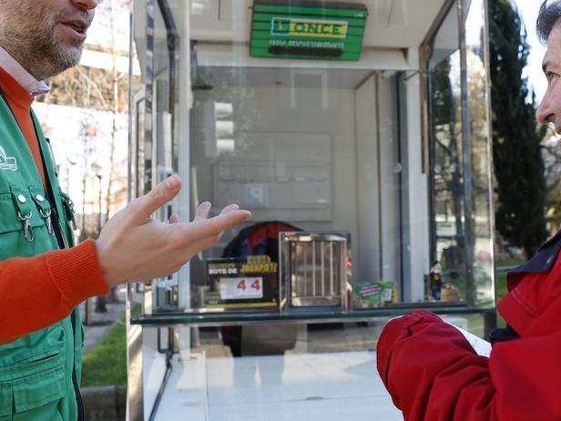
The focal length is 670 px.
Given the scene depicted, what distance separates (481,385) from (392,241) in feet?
11.9

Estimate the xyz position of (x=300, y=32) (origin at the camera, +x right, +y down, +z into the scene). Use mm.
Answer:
(138, -1173, 4383)

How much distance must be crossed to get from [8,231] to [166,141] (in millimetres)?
2661

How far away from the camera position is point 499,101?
52.2 feet

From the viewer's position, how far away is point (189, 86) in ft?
14.6

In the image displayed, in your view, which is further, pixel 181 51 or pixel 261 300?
pixel 181 51

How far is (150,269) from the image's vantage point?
1073 millimetres

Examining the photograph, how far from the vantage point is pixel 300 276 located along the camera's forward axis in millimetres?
3486

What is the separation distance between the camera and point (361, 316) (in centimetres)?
336

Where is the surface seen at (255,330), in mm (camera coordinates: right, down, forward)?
(-164, 809, 4567)

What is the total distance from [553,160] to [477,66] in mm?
24340

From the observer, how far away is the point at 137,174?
3.09m

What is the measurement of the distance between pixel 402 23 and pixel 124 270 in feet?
12.0

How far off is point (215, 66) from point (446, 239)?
189cm

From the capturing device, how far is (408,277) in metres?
4.44

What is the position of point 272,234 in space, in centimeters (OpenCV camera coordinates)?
(-5, 15, 429)

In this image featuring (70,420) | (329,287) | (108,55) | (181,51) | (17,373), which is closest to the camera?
(17,373)

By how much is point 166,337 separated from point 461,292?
1.67m

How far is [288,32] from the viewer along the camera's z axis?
438cm

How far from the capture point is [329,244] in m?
3.70

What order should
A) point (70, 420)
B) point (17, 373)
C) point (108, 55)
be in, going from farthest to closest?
1. point (108, 55)
2. point (70, 420)
3. point (17, 373)

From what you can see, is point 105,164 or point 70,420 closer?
point 70,420

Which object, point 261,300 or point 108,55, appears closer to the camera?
point 261,300
